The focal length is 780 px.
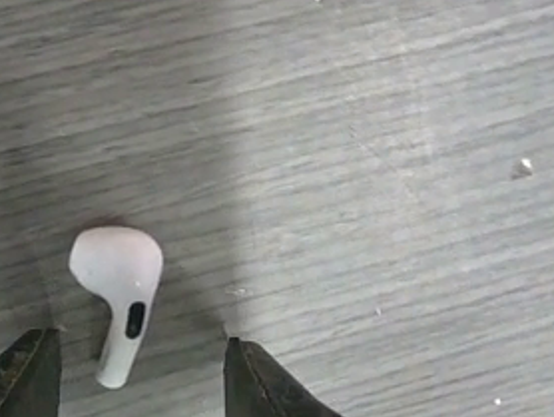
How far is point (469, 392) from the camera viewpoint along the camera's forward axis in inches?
6.88

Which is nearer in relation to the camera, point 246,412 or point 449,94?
point 246,412

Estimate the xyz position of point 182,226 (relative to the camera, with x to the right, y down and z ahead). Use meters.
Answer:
(-0.018, 0.003, 0.146)

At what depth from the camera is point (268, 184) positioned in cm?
14.9

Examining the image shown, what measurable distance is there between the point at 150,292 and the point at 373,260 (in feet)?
0.150

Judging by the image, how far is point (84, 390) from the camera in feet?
0.491

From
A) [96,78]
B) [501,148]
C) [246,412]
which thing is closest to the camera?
[246,412]

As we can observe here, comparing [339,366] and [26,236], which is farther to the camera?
[339,366]

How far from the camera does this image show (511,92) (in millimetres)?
158

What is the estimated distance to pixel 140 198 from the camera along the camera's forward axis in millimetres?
143

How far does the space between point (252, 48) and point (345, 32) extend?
0.017m

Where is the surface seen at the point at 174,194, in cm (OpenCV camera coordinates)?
(-1.9, -0.3, 14.4)

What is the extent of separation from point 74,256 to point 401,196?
0.210ft

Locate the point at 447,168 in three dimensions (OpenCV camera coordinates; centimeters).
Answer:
(3.2, -0.7, 15.8)

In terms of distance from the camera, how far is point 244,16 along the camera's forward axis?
5.48 inches

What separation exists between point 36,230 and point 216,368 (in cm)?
4.6

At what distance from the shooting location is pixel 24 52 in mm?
130

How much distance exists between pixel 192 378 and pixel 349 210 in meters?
0.045

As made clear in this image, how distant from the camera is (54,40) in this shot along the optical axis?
0.131 meters

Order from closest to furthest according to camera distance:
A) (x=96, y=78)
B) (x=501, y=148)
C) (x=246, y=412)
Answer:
(x=246, y=412)
(x=96, y=78)
(x=501, y=148)

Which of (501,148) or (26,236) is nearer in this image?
(26,236)

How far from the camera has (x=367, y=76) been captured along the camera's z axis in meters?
0.149
